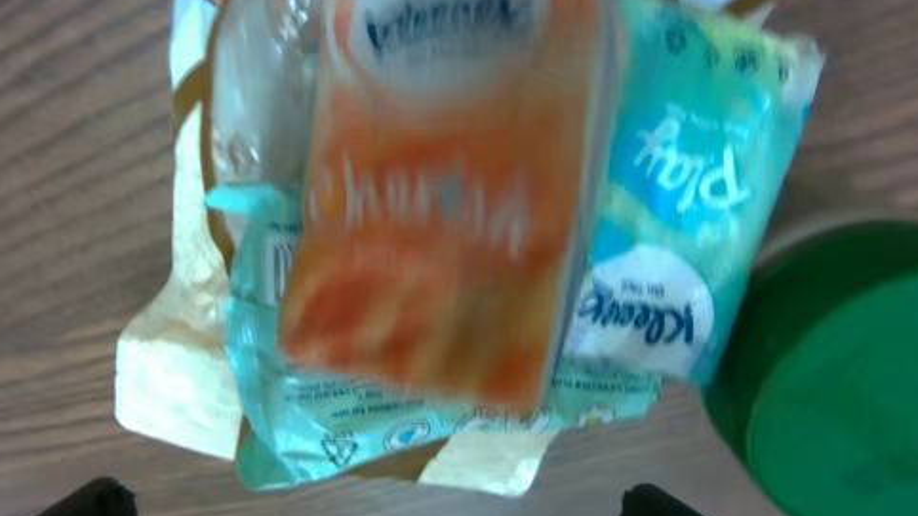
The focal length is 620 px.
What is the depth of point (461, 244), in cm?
10.3
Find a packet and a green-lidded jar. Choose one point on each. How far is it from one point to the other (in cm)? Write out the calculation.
Packet: pixel (720, 80), depth ≈ 11.8 cm
Green-lidded jar: pixel (856, 395), depth ≈ 12.0 cm
Difference in the image plane ≈ 6.7 cm
Depth difference = 12.0 - 11.8 = 0.2 cm
Straight-line distance = √(difference in the image plane² + depth difference²) = √(6.7² + 0.2²) = 6.7 cm
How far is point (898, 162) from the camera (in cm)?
18.2
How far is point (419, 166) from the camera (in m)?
0.103
